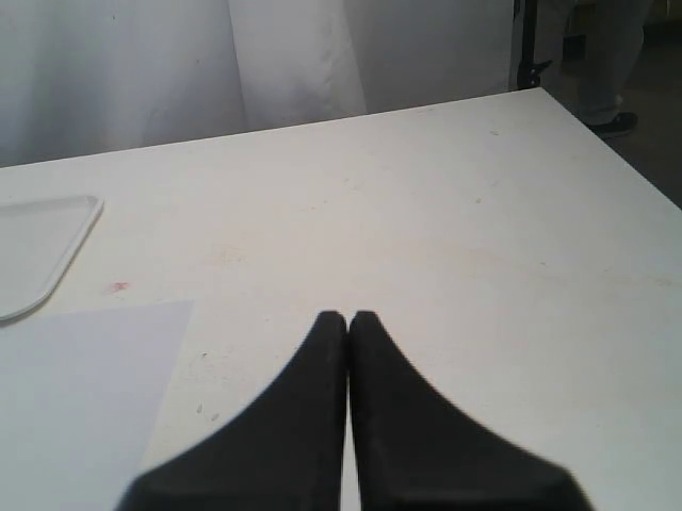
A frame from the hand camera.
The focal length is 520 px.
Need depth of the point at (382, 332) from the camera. 0.103 m
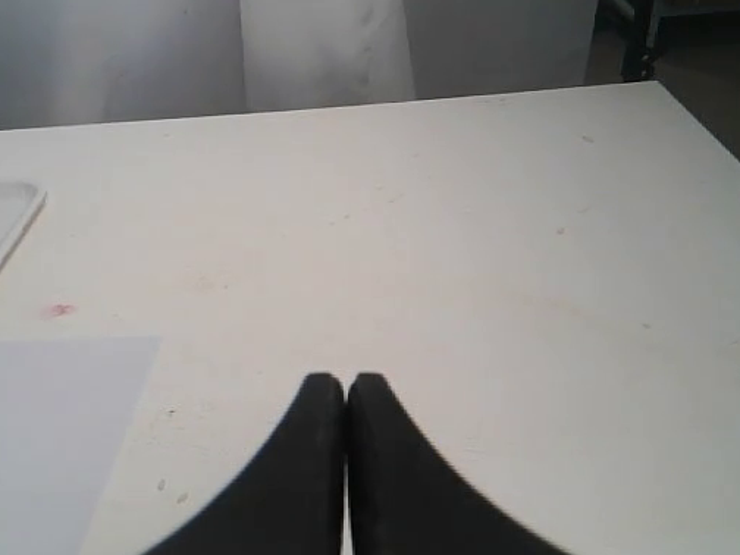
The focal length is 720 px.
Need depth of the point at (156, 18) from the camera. 0.721 m
